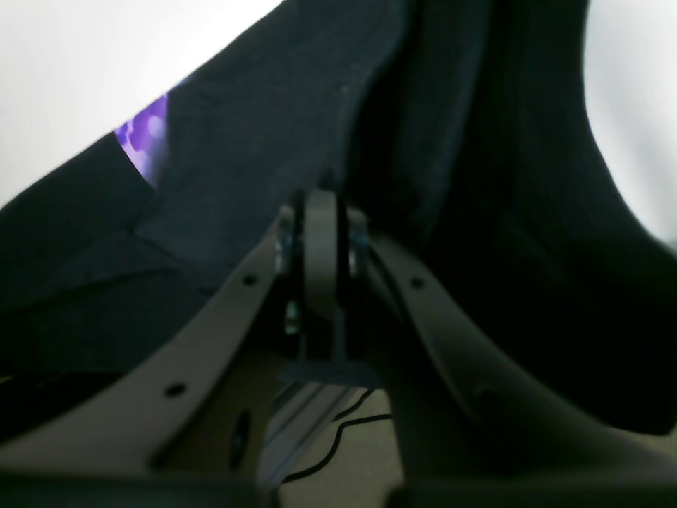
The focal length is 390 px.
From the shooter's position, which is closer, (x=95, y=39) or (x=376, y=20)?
(x=376, y=20)

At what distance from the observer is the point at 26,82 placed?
1.029 feet

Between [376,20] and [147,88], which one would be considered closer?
[376,20]

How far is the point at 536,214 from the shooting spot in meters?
0.142

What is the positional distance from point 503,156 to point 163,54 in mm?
208

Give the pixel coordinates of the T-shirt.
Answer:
(245, 156)

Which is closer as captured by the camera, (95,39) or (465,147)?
(465,147)

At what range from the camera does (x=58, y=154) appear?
0.320m

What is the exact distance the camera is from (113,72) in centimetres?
25.8

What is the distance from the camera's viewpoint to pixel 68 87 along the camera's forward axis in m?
0.286

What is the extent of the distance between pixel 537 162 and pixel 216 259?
16.6cm

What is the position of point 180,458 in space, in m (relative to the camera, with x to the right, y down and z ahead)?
(-0.021, 0.027, 0.050)

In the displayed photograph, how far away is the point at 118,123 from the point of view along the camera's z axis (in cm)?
26.0

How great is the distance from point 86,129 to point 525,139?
0.304 meters

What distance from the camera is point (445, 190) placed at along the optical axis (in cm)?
15.0

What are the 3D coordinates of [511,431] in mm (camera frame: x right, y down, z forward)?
(23, 24, 52)

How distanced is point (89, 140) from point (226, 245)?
166 millimetres

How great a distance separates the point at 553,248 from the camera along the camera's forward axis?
14.3 centimetres
